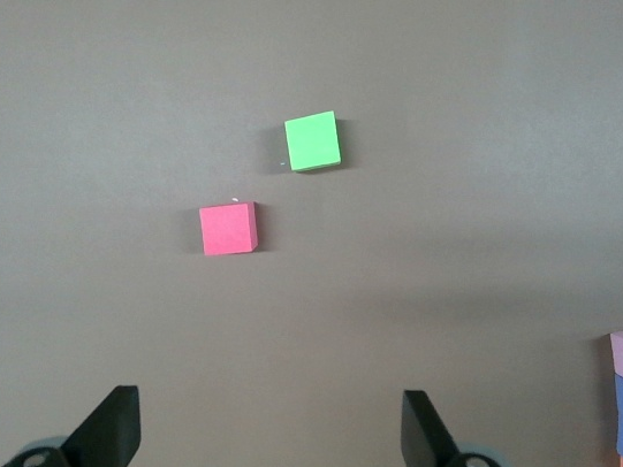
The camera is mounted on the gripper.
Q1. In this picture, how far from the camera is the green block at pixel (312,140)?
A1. 53.5 centimetres.

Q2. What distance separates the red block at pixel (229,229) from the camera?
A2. 55.0 centimetres.

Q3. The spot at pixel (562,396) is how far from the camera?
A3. 62.3 centimetres.

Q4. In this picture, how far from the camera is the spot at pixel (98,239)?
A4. 61.2 centimetres.

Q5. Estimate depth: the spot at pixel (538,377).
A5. 62.1 centimetres.

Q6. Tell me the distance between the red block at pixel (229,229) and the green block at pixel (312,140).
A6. 14.7 centimetres.

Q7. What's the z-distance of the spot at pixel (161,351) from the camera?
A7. 62.7 centimetres.

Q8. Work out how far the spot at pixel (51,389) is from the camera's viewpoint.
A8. 63.5 centimetres.

